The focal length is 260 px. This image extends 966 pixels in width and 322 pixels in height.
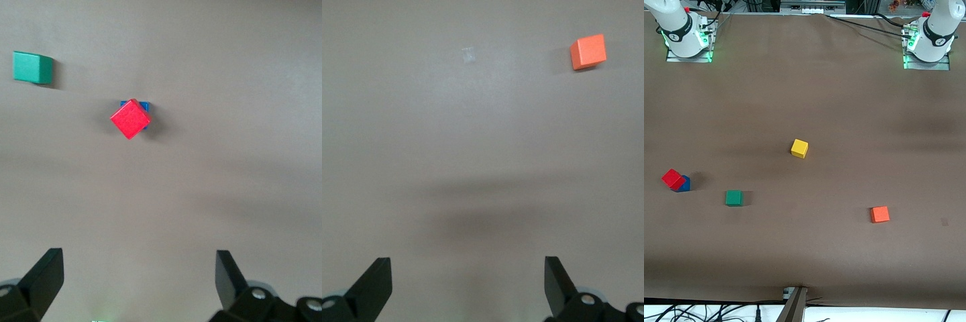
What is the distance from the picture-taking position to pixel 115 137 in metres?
0.536

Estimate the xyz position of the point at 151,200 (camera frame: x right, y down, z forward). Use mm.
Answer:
(-21, 86, 569)

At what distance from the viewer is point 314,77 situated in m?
0.490

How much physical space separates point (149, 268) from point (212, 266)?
0.149 metres

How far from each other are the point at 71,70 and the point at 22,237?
403 mm

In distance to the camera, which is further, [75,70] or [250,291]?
[75,70]

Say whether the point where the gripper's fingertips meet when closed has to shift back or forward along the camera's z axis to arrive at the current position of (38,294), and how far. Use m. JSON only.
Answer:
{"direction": "back", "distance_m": 0.045}

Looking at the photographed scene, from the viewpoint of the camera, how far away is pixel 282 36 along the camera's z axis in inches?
18.67

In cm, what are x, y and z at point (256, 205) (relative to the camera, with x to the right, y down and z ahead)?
(20.7, 9.7, 56.2)

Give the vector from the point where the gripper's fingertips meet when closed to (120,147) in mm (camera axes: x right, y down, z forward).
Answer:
(-73, -89, 378)

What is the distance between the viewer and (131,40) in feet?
1.597

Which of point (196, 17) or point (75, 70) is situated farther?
point (75, 70)

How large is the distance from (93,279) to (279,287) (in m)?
0.450

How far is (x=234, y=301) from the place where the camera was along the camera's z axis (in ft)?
0.363

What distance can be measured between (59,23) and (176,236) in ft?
1.635

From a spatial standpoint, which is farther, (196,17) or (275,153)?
(275,153)

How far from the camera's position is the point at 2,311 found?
0.310ft

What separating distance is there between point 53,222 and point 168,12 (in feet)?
1.658

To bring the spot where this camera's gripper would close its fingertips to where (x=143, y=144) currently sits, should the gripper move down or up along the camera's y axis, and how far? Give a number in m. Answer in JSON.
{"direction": "up", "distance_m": 0.096}

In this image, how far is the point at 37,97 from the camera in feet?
1.708

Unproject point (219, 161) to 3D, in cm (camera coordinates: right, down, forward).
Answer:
(12.0, 0.1, 54.0)

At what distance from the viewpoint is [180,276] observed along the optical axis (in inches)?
24.27

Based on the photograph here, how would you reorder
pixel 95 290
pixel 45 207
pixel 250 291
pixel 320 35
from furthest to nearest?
1. pixel 95 290
2. pixel 45 207
3. pixel 320 35
4. pixel 250 291

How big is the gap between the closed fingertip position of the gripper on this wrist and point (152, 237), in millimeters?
444

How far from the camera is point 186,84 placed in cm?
50.3

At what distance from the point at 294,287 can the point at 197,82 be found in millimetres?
529

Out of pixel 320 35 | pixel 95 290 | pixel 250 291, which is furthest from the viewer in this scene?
pixel 95 290
